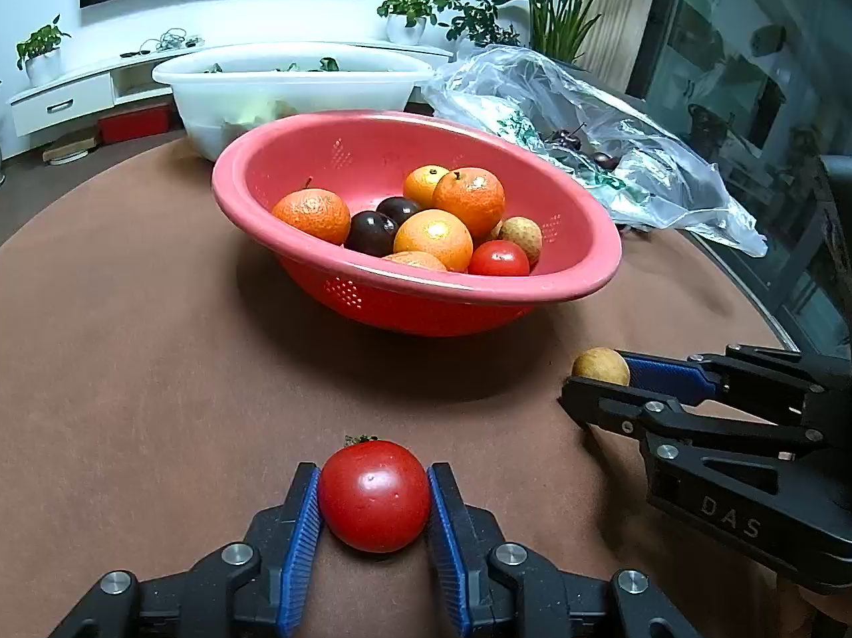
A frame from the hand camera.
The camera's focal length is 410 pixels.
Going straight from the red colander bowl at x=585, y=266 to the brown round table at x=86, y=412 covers 20.6 cm.
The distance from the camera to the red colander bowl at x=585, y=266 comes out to 14.0 cm.
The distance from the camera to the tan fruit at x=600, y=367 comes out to 15.7 cm.
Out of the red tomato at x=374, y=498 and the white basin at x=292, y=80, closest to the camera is the red tomato.
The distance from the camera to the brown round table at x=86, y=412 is 13.6 cm.
